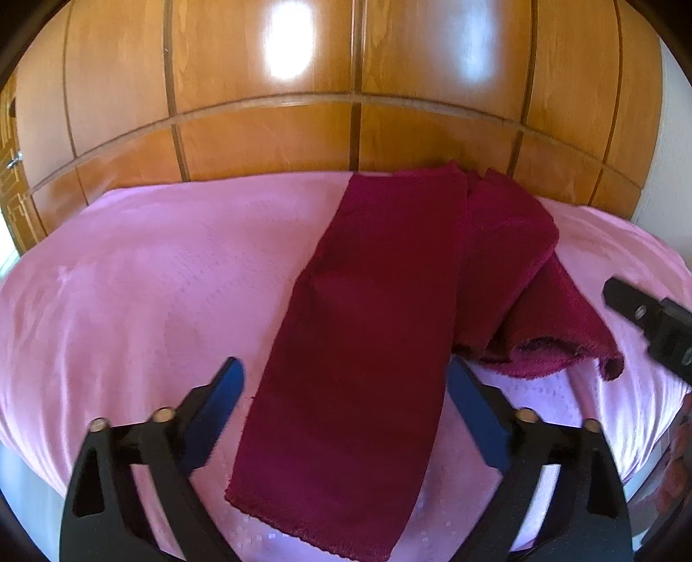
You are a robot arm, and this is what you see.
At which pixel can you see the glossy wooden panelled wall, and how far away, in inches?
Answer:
(355, 86), 14.3 inches
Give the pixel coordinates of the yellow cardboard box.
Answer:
There isn't a yellow cardboard box in this view.
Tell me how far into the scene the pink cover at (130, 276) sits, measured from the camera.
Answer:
Estimated at 7.6 inches.
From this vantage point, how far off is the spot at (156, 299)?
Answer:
6.9 inches or so.
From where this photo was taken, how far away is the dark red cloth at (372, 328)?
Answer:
I'd say 6.2 inches.
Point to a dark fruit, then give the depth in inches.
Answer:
I can't find the dark fruit in this picture.
